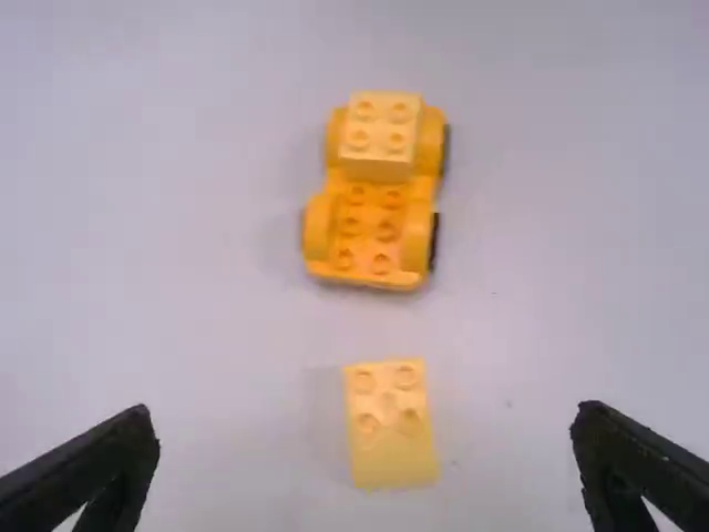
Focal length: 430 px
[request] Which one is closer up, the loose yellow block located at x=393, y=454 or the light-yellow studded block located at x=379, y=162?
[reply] The loose yellow block.
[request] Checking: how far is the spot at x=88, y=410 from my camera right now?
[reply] ~198 millimetres.
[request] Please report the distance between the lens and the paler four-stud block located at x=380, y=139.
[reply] ~186 millimetres.
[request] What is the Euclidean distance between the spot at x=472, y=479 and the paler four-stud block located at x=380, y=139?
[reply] ~145 millimetres.
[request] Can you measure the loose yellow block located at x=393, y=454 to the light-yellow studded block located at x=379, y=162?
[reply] ~117 millimetres.
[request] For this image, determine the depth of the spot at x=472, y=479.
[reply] ~172 millimetres.
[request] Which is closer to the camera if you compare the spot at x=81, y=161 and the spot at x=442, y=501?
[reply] The spot at x=442, y=501.
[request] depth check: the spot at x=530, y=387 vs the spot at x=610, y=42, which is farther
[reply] The spot at x=610, y=42.
